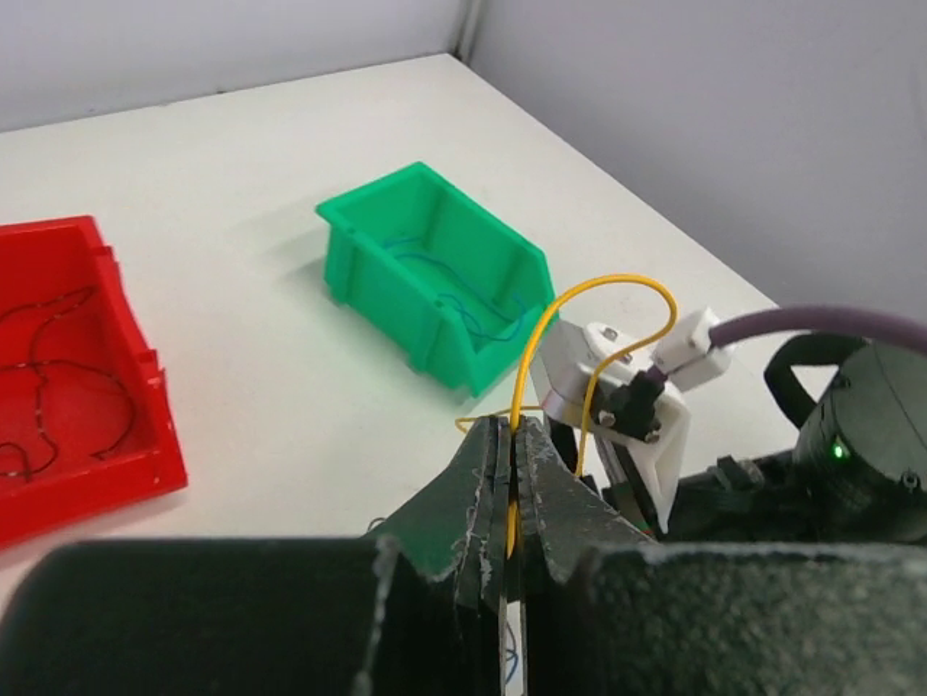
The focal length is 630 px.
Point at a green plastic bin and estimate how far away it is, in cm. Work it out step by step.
Position in the image: (442, 253)
Opposite edges: (382, 329), (476, 204)
Size in the image = √((476 - 382)² + (329 - 204)²) = 156 px
Actual size ≈ 13.1 cm
Depth = focal length × actual size / size in the image = 630 × 13.1 / 156 = 52.9 cm
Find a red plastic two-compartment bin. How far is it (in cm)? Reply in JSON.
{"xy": [36, 431], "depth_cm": 37.3}
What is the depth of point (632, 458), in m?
0.233
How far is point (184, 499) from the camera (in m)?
0.379
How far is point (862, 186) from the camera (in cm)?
66.8
